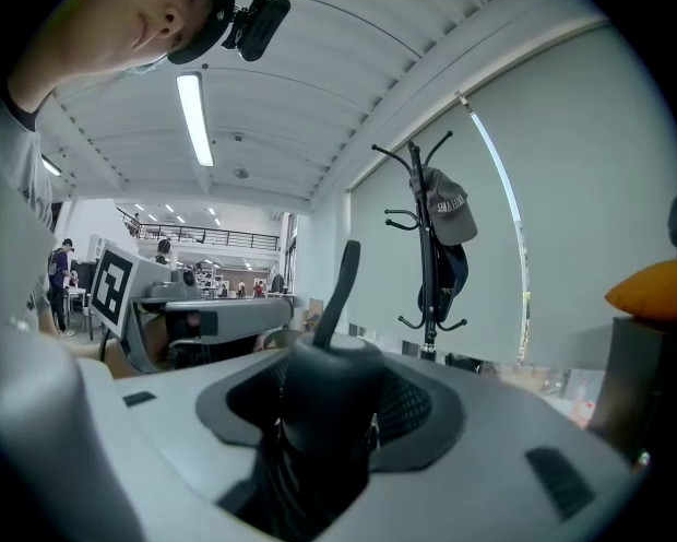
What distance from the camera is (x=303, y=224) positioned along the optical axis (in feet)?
11.06

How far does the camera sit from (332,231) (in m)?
2.15

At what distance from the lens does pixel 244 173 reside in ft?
5.46

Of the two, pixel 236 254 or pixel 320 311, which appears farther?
pixel 236 254

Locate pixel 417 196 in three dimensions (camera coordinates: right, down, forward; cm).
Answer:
(25.7, -24.3, 48.0)

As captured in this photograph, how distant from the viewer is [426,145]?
44.46 inches

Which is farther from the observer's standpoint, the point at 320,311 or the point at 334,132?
the point at 320,311

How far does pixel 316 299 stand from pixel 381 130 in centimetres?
231.1

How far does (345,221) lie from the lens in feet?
7.07

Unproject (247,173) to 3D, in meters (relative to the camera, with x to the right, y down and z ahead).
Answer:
(-1.114, -1.199, 1.694)

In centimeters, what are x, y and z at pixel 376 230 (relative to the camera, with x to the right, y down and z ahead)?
(40.0, -43.5, 170.0)

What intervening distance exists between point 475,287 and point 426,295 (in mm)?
662

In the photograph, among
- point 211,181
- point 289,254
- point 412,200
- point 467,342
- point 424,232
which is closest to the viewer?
point 424,232

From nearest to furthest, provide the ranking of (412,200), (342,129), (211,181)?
1. (412,200)
2. (342,129)
3. (211,181)

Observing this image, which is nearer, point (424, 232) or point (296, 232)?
point (424, 232)

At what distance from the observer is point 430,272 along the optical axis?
46.2cm

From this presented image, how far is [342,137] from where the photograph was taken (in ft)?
5.39

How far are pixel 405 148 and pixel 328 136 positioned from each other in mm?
917

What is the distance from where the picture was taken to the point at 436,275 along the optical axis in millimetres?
467

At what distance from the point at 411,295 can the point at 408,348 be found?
431 millimetres

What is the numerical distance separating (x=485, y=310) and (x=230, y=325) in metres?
1.15

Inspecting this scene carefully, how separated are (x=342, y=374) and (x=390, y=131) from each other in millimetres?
1973

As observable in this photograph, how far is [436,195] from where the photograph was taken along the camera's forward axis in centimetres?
38.6
